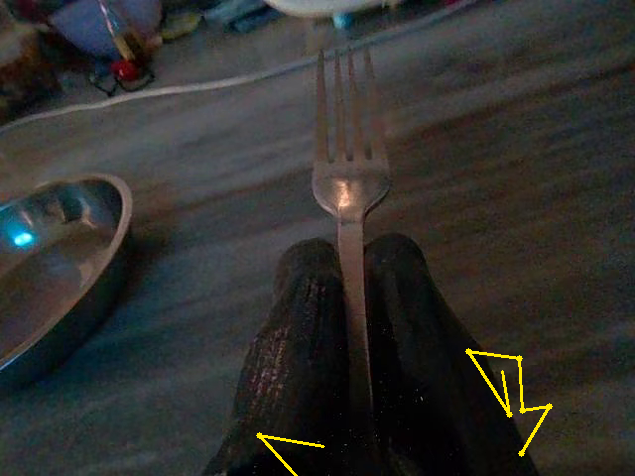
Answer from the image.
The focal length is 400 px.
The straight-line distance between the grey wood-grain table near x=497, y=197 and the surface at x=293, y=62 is 220 mm.
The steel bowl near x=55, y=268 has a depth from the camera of 216 mm.
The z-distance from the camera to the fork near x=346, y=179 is 123 mm.
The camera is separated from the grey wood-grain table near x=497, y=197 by 153 mm.
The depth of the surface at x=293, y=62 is 315 mm.
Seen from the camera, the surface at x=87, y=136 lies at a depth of 341 mm.
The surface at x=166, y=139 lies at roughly 286 mm from the camera.
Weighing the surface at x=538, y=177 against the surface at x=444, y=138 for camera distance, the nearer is the surface at x=538, y=177.
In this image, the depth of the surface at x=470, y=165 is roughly 170 mm.
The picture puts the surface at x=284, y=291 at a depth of 76 mm.
